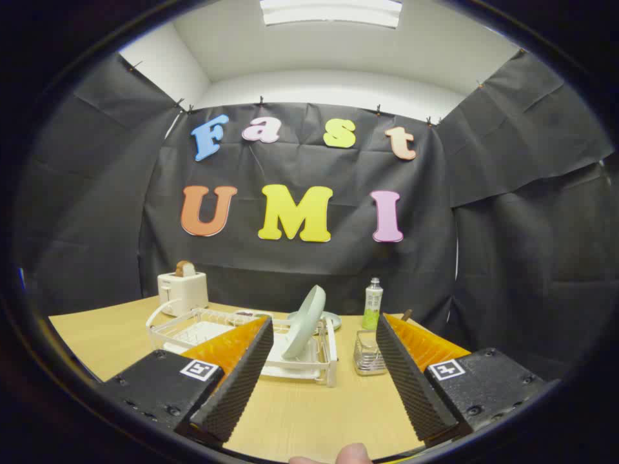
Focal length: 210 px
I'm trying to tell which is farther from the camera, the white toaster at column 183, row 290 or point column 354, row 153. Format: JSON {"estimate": "point column 354, row 153"}
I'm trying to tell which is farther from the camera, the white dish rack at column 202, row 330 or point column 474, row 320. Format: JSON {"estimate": "point column 474, row 320"}
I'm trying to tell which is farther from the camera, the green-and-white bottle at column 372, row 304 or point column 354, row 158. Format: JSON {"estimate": "point column 354, row 158"}
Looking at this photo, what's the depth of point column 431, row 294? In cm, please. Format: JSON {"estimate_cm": 93.5}
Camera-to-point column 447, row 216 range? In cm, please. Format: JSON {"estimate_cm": 98.2}
